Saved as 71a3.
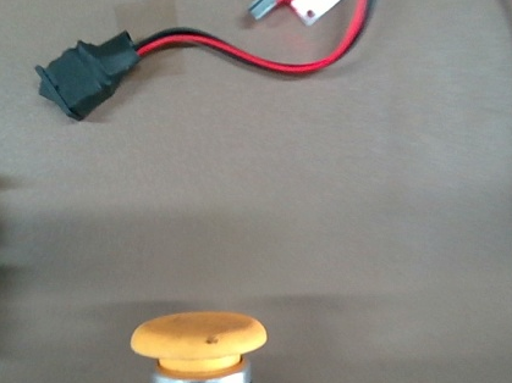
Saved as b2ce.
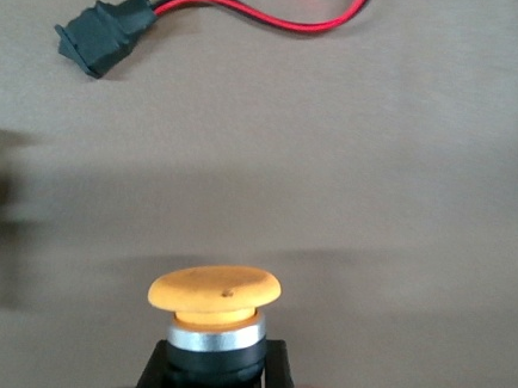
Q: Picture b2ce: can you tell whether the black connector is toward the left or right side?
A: Left
